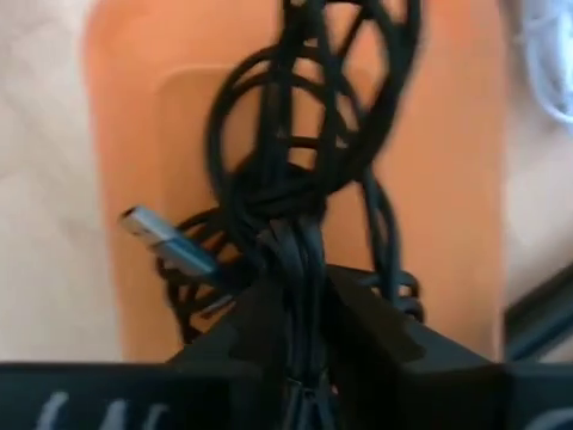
estimated depth of the spot at (x=548, y=280) (cm) = 21.3
the spot at (x=464, y=140) z distance from camera (cm) = 19.5
distance the spot at (x=287, y=34) to the spot at (x=316, y=123) (cm) = 6.0
distance camera to the spot at (x=81, y=270) (cm) = 16.1
larger camera distance the spot at (x=316, y=123) or the spot at (x=287, y=34) = spot at (x=316, y=123)
the spot at (x=504, y=164) depth (from camera) (cm) = 20.1
the spot at (x=284, y=246) depth from viewpoint (cm) = 9.7
true distance the spot at (x=548, y=280) to the spot at (x=504, y=164) (cm) = 6.8
